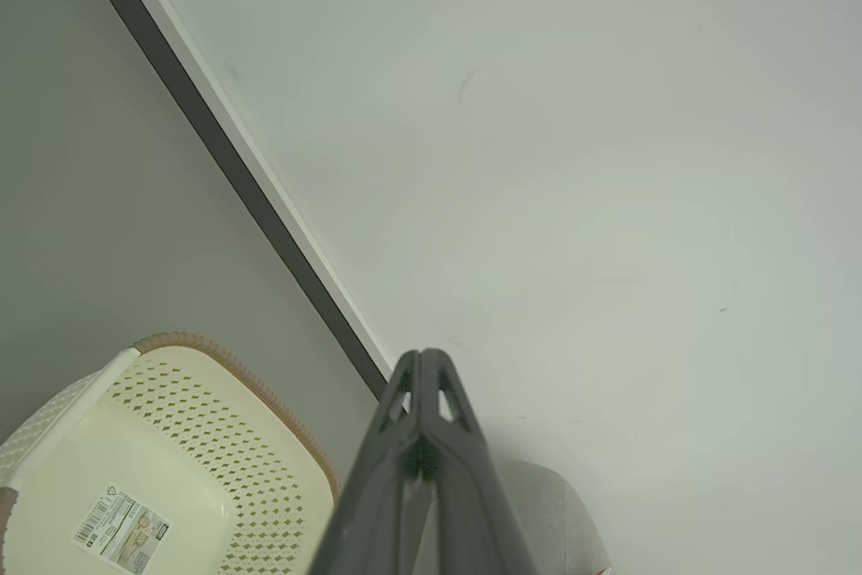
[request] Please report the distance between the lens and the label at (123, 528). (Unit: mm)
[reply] Around 440 mm.
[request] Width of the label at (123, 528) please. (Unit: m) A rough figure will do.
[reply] Around 0.08 m.
